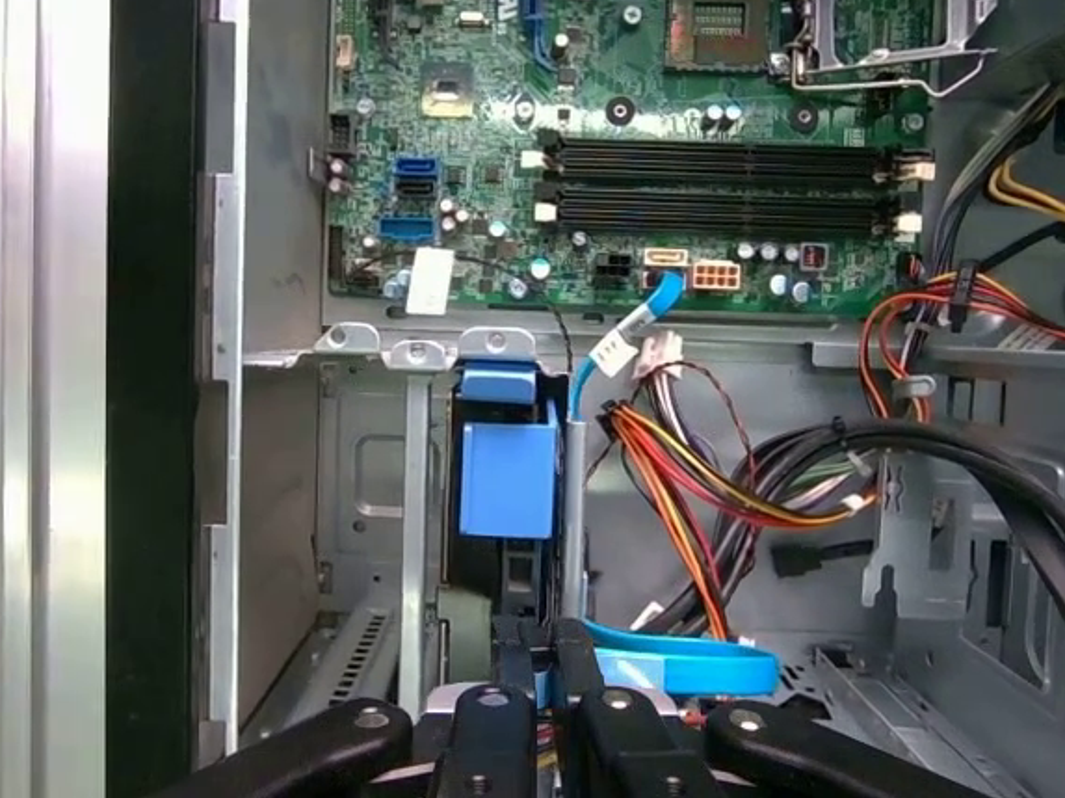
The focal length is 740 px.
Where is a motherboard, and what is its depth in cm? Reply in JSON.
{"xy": [569, 105], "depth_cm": 30.2}
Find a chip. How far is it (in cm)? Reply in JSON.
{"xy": [718, 10], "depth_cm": 29.7}
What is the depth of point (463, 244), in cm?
30.5
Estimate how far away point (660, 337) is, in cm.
30.8
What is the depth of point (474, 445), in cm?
16.8
